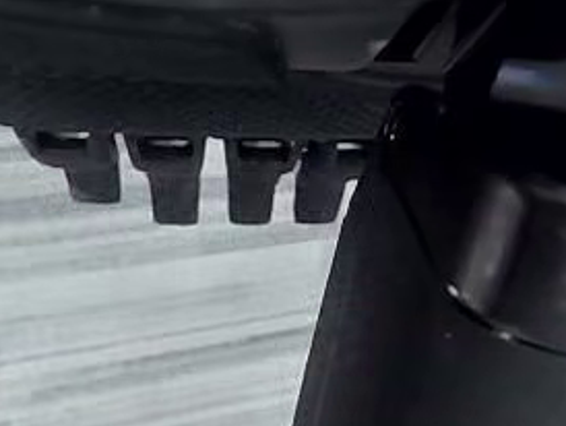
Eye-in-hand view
**Question:** Quick one: depth of the point at (54,350)?
1) 94 cm
2) 55 cm
**Answer:** 2) 55 cm

**Question:** What's the range from the camera to the point at (300,410)?
1) 4 cm
2) 6 cm
**Answer:** 2) 6 cm

**Question:** I'd like the distance from the camera to the point at (215,271).
1) 39 cm
2) 61 cm
**Answer:** 2) 61 cm

**Question:** Report the depth value at the point at (331,211).
1) 6 cm
2) 14 cm
**Answer:** 2) 14 cm

